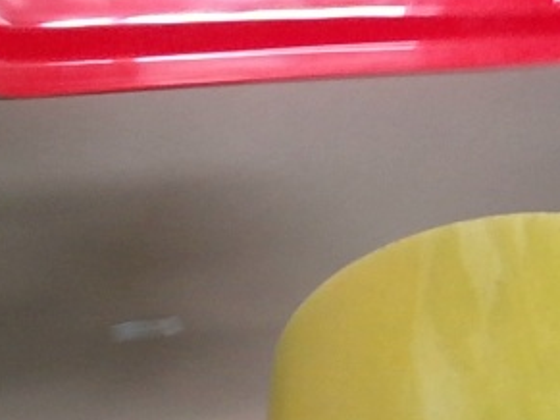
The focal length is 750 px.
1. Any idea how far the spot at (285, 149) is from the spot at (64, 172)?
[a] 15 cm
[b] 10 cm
b
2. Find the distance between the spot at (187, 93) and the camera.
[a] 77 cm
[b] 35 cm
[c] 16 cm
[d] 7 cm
b
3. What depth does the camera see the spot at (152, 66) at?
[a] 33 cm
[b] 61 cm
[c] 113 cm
a
